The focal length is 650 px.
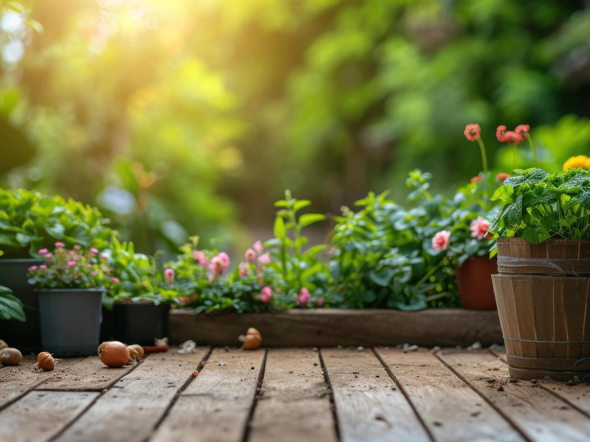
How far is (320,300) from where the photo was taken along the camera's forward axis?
2764mm

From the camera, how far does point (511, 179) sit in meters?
1.81

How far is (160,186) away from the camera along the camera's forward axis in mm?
8391

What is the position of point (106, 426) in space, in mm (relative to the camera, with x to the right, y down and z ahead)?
(-383, 420, 1337)

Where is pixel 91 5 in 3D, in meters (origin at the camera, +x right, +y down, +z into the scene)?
(-2.00, -2.12, 6.46)

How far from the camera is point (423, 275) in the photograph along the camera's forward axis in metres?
2.79

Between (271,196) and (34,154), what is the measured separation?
849cm

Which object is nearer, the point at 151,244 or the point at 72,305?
the point at 72,305

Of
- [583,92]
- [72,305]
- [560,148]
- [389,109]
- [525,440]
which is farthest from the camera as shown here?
[389,109]

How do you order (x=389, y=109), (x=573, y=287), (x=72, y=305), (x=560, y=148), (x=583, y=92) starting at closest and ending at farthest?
(x=573, y=287)
(x=72, y=305)
(x=560, y=148)
(x=583, y=92)
(x=389, y=109)

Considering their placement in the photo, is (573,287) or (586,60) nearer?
(573,287)

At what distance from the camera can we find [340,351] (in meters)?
2.49

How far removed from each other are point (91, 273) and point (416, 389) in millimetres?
1296

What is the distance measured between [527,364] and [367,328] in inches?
33.4

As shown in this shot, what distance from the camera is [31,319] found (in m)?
2.42

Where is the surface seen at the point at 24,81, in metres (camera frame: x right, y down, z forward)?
(-2.71, -1.40, 6.60)

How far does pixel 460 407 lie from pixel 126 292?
158 cm

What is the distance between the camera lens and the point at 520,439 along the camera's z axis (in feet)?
4.06

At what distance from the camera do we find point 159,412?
4.77 feet

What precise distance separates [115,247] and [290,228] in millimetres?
760

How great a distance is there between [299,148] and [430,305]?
6.26 metres

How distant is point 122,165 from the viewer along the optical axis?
432cm

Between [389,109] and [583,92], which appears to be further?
[389,109]
